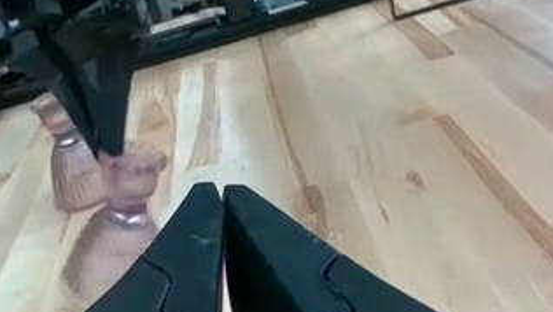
nearer the camera? the spot at pixel (399, 67) or the spot at pixel (42, 260) Answer: The spot at pixel (42, 260)
Determine whether the spot at pixel (382, 256) is positioned farther from the camera than the spot at pixel (275, 141). Answer: No
Tell me if the spot at pixel (522, 23) is nearer to the camera than 30 cm. Answer: No
which is nearer, the spot at pixel (506, 46) or the spot at pixel (228, 237) Answer: The spot at pixel (228, 237)
